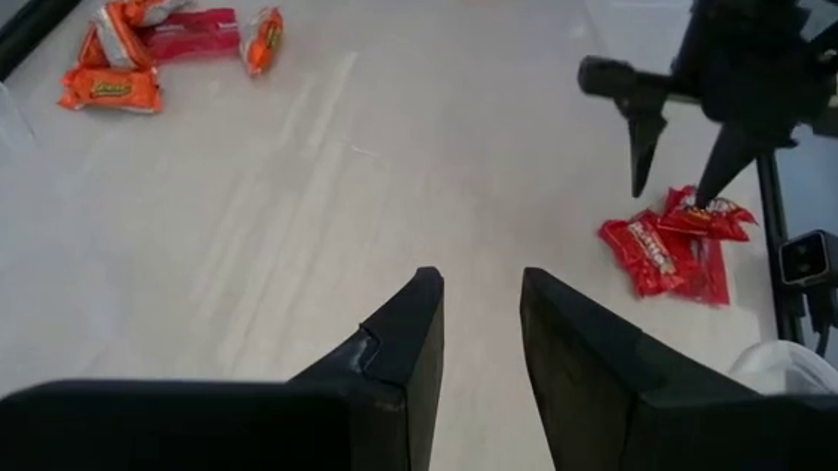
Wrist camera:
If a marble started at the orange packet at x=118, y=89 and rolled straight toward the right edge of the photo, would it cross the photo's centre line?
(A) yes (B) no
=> (A) yes
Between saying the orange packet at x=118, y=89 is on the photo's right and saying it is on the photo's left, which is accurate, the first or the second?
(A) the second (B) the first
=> (A) the second
